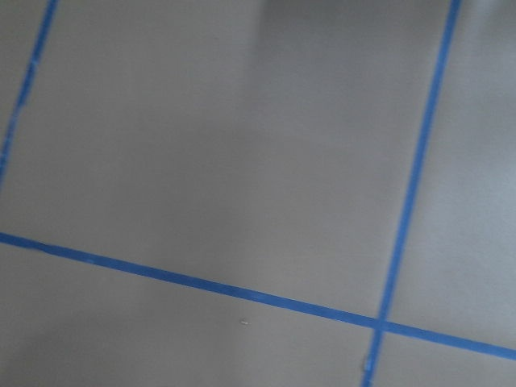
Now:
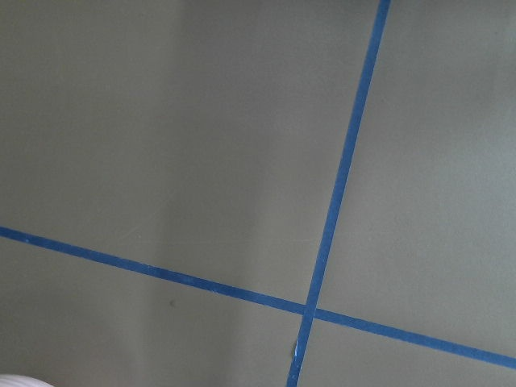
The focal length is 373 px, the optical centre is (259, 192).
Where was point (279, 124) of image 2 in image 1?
[350, 141]
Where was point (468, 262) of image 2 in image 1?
out of view
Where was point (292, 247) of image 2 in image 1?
[363, 262]
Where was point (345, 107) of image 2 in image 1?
[412, 127]
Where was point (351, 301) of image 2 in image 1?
[420, 314]
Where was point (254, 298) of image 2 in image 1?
[326, 313]
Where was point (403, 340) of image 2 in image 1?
[469, 351]
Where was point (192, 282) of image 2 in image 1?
[263, 297]
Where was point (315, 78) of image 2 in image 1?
[384, 98]
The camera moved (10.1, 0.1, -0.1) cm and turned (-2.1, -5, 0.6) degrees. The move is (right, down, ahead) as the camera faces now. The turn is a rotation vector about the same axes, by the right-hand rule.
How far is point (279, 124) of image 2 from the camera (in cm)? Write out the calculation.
Match in image 1: (350, 141)
Lens distortion: small
With the camera's turn undone = (350, 141) rotated by (2.1, 5, -0.6) degrees = (385, 124)
Shift in x = 385 − 279 = 106 px
Pixels from centre = 385 − 259 = 126 px
Depth = (focal length × move right − pixels from centre × move ahead) / shift = (373 × 10.1 − 126 × (-0.1)) / 106 = (3767.3 − (-12.6)) / 106 = 3779.9 / 106 = 35.7 cm
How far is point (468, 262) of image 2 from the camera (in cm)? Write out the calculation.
Match in image 1: out of view, so can't triangulate
Depth ≈ 34.4 cm
